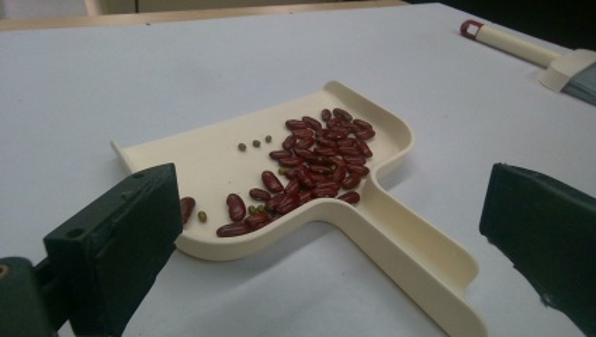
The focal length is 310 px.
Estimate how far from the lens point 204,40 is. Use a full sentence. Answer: Point 204,40 lies at roughly 32.7 centimetres from the camera.
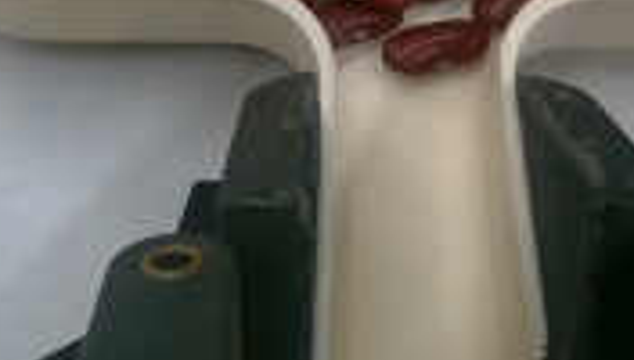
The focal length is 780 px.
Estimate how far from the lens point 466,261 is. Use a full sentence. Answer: Point 466,261 lies at roughly 9.7 centimetres from the camera.
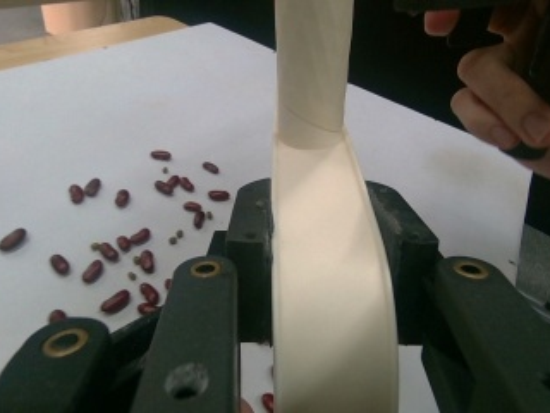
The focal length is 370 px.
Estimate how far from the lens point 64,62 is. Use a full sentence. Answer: Point 64,62 lies at roughly 40.6 centimetres from the camera.
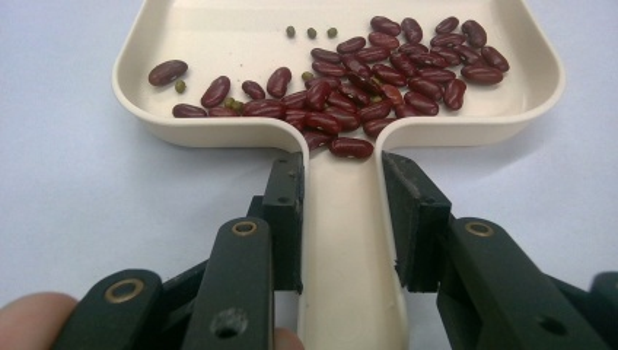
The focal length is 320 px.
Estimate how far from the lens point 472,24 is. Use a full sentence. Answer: Point 472,24 lies at roughly 13.9 centimetres from the camera.
